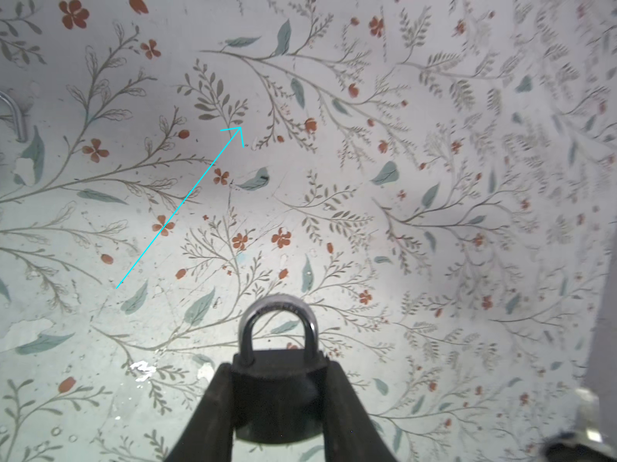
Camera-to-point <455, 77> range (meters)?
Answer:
0.291 meters
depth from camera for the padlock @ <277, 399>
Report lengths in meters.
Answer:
0.078 meters
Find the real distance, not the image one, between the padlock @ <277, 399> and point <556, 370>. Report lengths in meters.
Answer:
0.518 meters
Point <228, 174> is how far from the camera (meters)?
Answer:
0.197 meters
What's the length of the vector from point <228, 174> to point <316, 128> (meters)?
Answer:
0.086 meters
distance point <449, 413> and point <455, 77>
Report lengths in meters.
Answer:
0.358 meters
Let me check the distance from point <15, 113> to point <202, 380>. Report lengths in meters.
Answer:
0.212 meters
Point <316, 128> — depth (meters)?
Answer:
0.226 meters
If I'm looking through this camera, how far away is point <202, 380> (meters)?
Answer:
0.200 meters
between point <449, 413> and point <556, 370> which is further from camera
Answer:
Point <556, 370>
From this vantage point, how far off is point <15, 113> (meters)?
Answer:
0.137 meters
